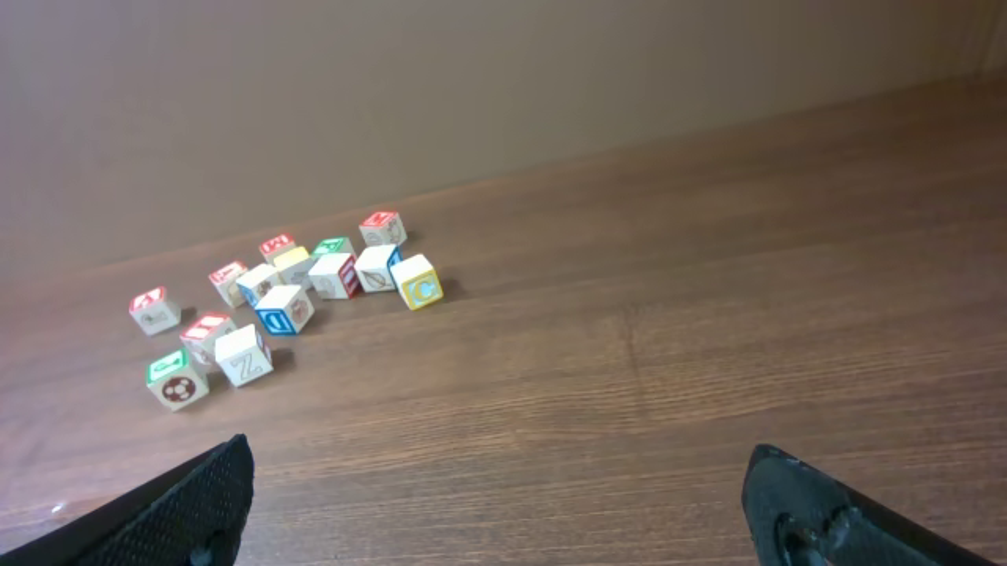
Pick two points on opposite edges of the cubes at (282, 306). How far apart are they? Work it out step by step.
Real span ≈ 4.3 cm
Endpoints: (274, 288), (296, 333)
Span in the image = √((296 − 274)² + (333 − 288)²) = 50 px
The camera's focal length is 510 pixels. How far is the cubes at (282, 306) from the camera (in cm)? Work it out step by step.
Depth = focal length × real span ÷ span in the image = 510 × 4.3 ÷ 50 = 43.9 cm
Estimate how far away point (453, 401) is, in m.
0.325
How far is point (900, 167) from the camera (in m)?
0.429
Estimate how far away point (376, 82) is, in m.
0.541
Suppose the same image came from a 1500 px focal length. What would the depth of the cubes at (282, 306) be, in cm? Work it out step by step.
Depth = focal length × real span ÷ span in the image = 1500 × 4.3 ÷ 50 = 129.0 cm
